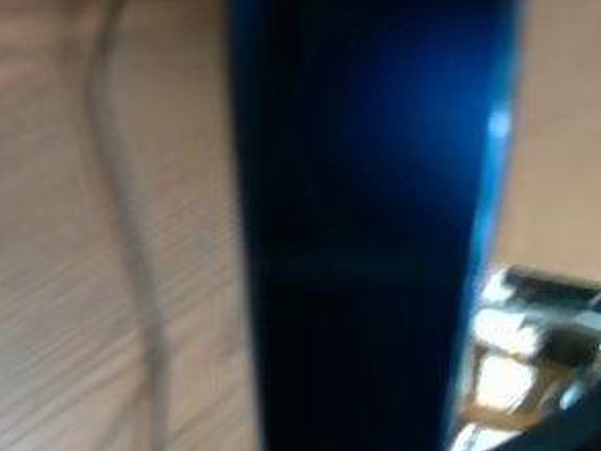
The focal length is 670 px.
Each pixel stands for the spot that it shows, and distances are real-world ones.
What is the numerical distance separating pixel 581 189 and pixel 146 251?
2.205 ft

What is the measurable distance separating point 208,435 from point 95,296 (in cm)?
15.0

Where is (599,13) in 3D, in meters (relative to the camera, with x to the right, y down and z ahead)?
(0.352, -0.250, 0.765)

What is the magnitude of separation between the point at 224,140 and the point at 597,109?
57.6cm

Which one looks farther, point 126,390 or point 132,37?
point 126,390

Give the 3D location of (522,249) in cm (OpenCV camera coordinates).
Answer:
(32.9, 3.5, 96.9)

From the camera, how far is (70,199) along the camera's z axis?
1.127ft

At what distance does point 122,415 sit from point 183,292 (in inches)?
3.16

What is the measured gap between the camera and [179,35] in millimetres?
386

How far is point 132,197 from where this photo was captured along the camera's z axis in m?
0.376

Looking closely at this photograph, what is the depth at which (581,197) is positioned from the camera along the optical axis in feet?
2.871

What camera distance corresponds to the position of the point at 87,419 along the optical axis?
370 millimetres

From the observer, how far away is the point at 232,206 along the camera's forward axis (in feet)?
1.461

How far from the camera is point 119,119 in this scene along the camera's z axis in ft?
1.182

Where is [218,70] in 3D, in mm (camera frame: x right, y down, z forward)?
(-50, -95, 417)

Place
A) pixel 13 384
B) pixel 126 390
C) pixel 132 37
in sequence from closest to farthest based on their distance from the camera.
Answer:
1. pixel 13 384
2. pixel 132 37
3. pixel 126 390

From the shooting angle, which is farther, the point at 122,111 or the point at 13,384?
the point at 122,111

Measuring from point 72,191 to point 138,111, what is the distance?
5.9cm

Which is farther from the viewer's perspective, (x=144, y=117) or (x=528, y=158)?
(x=528, y=158)

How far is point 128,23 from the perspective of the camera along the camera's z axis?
357mm

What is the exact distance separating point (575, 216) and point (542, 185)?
0.061 meters

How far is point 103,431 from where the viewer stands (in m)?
0.381

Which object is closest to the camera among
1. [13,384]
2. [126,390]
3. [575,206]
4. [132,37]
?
[13,384]
